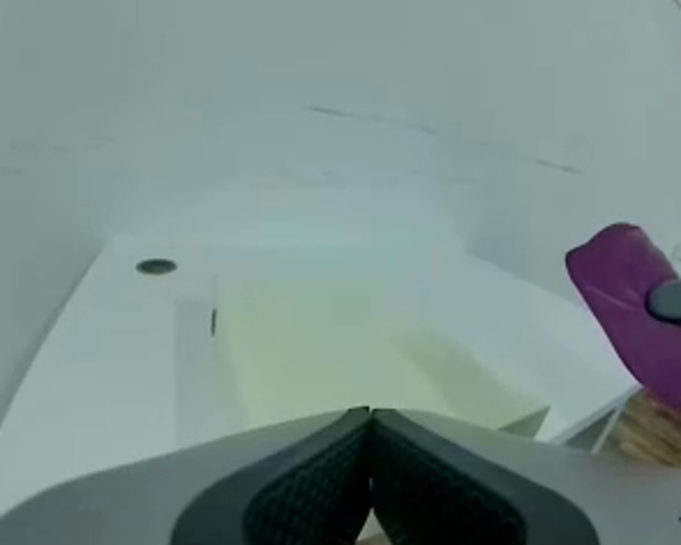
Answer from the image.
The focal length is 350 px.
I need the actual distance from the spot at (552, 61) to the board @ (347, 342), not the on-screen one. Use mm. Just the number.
1175
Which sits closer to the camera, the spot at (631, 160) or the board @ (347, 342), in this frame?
board @ (347, 342)
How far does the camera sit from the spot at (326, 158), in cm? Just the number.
74.4
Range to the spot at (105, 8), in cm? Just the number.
47.7
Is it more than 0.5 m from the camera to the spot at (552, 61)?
yes
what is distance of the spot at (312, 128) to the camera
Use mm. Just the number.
710
